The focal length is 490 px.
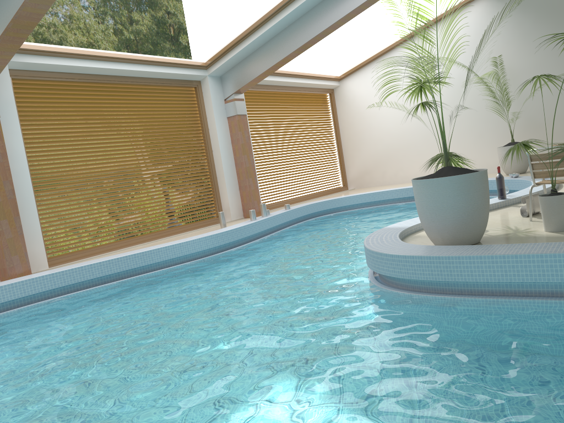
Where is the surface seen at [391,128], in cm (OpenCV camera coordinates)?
(303, -230, 1348)

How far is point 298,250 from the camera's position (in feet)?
23.0

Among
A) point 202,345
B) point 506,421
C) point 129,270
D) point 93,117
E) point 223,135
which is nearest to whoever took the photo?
point 506,421

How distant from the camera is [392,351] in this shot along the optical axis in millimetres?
2955

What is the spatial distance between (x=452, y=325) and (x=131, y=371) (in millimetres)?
2170

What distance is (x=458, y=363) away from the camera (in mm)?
2653

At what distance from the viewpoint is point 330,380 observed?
2.69m

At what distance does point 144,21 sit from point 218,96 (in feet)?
38.7

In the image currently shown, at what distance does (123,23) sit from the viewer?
19092 mm

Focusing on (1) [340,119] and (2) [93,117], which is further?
(1) [340,119]

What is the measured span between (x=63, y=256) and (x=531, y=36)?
1080 cm

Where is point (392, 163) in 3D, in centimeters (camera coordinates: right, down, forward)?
(309, -135, 1365)

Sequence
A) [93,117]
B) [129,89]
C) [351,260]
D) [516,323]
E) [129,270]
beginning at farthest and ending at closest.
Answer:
[129,89] → [93,117] → [129,270] → [351,260] → [516,323]

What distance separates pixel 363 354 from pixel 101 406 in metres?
1.57

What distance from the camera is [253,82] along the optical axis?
9992mm

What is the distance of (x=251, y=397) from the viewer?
2640 millimetres

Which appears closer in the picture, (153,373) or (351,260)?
(153,373)

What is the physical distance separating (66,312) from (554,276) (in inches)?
189

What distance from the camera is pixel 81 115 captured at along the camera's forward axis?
327 inches

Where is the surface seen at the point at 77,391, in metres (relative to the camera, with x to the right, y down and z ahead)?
(-1.30, 1.14, 3.10)

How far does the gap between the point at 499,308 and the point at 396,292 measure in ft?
3.09

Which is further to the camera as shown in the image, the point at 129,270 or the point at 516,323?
the point at 129,270

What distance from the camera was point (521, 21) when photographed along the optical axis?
36.6 ft
